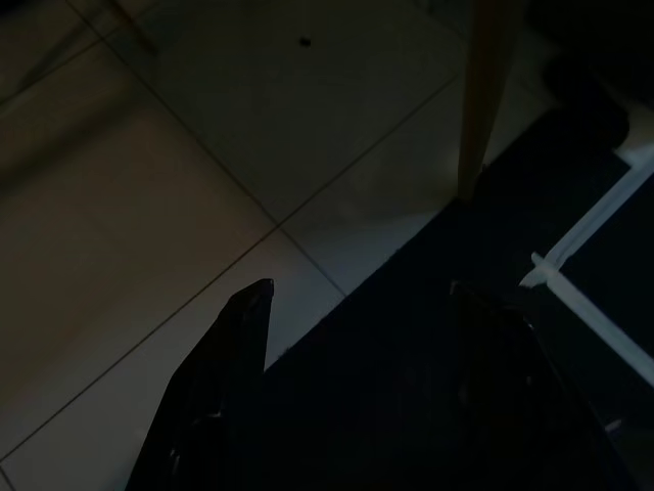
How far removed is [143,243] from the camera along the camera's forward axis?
0.77 meters

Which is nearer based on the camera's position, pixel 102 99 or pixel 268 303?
pixel 268 303

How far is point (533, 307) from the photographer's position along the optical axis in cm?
71.9

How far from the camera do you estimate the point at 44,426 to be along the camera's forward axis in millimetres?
669

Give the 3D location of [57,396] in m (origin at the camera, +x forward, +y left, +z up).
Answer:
(0.684, 0.454, -0.250)

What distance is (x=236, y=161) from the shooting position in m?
0.81

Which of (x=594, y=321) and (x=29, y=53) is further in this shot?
(x=29, y=53)

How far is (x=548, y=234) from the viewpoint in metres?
0.76

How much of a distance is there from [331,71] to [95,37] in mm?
512

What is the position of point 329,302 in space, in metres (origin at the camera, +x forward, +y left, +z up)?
(0.730, 0.002, -0.099)

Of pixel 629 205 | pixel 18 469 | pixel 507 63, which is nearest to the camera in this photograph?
pixel 507 63

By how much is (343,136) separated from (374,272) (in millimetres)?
285

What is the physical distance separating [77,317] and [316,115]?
23.04 inches

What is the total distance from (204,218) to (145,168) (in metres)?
0.16

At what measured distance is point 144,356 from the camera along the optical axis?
0.70 m

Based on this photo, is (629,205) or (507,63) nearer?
(507,63)

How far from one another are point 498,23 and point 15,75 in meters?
0.94

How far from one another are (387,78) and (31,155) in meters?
0.73

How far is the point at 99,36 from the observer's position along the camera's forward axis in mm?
880

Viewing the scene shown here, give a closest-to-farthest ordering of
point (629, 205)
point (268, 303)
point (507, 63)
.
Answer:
point (268, 303) → point (507, 63) → point (629, 205)

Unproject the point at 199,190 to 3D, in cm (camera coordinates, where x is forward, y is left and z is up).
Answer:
(79.6, 25.2, 10.6)

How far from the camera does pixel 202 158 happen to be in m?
0.81

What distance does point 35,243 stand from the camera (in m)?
0.77
